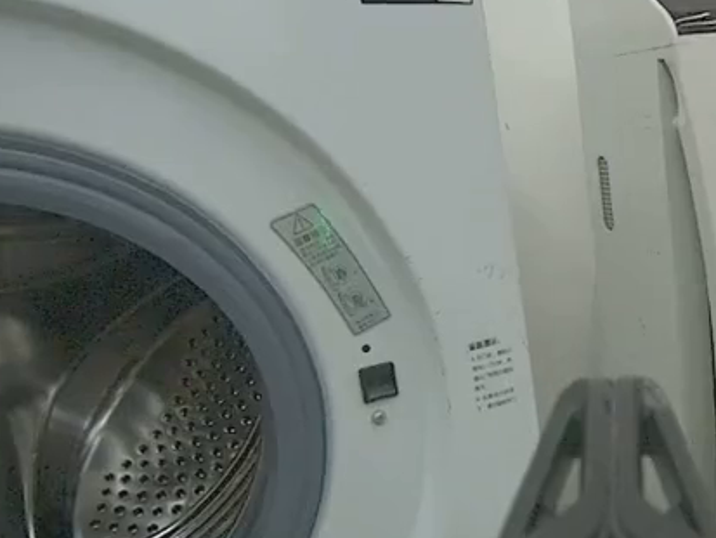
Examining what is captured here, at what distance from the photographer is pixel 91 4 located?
45.6 centimetres

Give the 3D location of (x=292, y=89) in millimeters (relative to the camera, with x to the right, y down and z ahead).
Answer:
(-31, -92, 481)

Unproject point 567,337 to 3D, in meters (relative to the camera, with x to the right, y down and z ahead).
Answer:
(0.274, 0.091, 1.133)

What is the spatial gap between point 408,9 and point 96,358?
490 millimetres

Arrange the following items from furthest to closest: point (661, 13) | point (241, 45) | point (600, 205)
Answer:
point (600, 205), point (661, 13), point (241, 45)

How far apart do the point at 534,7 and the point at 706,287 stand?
1.321 ft

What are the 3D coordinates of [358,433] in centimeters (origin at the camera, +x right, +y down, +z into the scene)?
(-0.1, 10.0, 53.4)

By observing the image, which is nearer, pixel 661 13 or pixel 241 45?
pixel 241 45

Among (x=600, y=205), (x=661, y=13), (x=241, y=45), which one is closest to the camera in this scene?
(x=241, y=45)

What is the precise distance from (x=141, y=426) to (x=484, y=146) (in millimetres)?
491

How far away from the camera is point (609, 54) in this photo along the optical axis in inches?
33.44

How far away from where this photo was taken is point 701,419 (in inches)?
32.79

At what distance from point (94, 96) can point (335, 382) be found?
7.55 inches

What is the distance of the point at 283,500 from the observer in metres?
0.52

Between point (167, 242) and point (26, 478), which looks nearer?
point (167, 242)

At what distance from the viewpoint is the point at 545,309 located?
3.660 feet

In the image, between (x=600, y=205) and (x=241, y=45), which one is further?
(x=600, y=205)

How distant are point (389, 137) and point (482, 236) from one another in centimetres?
7.9

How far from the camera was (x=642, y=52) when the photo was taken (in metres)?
0.80

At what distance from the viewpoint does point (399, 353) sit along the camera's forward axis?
1.750 feet

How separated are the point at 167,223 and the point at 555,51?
666 millimetres

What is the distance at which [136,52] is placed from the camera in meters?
0.47

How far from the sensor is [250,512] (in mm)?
533
